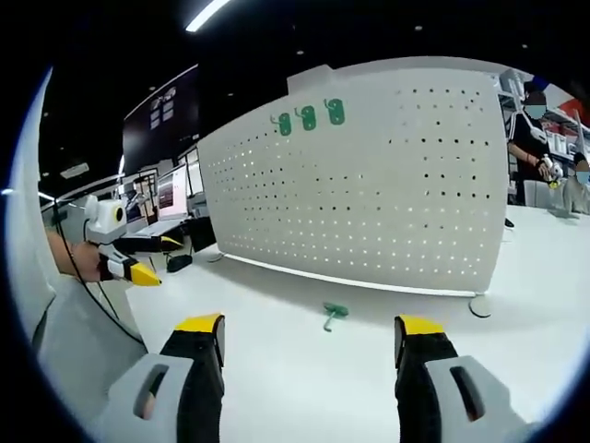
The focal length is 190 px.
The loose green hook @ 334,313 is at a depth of 28.8 cm.
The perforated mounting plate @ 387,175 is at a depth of 26.9 cm.
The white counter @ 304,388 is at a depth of 17.1 cm.
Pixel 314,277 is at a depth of 41.1 cm.
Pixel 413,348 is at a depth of 6.6 cm.
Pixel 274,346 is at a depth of 24.2 cm.
